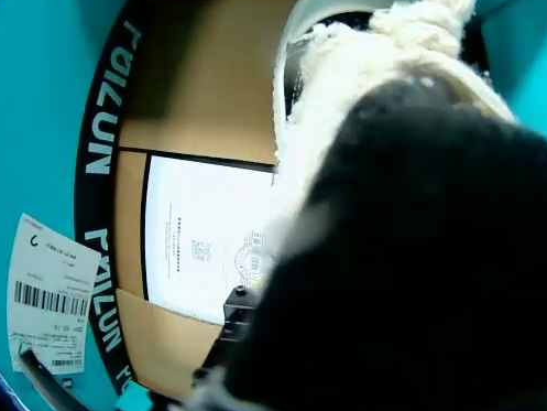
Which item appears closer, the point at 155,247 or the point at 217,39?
the point at 217,39

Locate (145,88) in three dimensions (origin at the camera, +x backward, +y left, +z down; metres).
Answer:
(-0.139, 0.100, -0.083)

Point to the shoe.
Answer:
(321,118)

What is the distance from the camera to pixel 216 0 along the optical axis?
0.123 metres

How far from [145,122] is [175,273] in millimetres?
109

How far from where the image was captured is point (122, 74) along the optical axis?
4.96 inches

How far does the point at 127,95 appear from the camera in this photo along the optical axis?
0.141 m

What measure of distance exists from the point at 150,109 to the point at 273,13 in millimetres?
111

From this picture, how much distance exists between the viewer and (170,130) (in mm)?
141

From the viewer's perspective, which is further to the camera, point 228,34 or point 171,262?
point 171,262

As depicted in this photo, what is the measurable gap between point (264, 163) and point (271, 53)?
0.072m

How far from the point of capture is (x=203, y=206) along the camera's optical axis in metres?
0.145

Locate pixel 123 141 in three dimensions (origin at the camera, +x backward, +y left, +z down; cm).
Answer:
(-14.6, 11.7, -4.4)

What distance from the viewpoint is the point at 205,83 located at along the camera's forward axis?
134 millimetres

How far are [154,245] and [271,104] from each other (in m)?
0.127

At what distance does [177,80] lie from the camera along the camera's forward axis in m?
0.136

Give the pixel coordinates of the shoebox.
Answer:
(19, 118)

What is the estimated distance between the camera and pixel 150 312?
0.523 ft

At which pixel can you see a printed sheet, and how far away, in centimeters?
(207, 239), 14.7 centimeters
